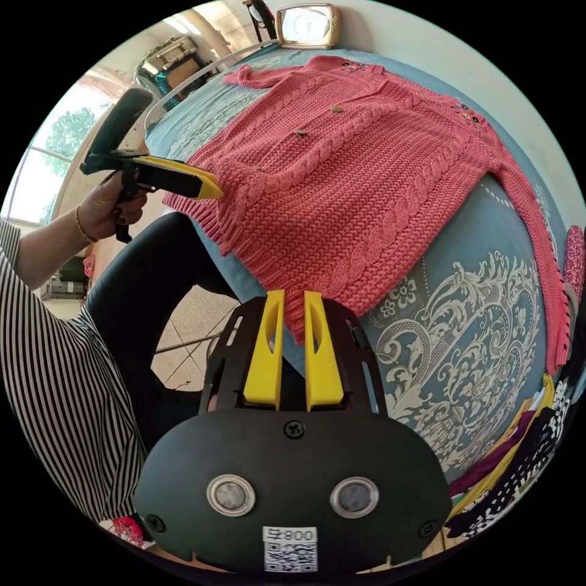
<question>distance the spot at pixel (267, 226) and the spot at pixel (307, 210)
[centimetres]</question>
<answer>Around 4.3 cm.</answer>
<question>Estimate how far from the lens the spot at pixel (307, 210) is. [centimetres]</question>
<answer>Close to 15.4 cm.</answer>
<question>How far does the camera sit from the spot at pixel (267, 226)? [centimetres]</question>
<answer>The depth is 14.8 cm.</answer>
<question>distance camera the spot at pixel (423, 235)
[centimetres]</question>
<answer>It's 13.6 cm away.</answer>
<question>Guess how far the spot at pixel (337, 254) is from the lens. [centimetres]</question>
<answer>15.8 cm from the camera.</answer>
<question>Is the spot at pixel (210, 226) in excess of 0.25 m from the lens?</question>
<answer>No</answer>
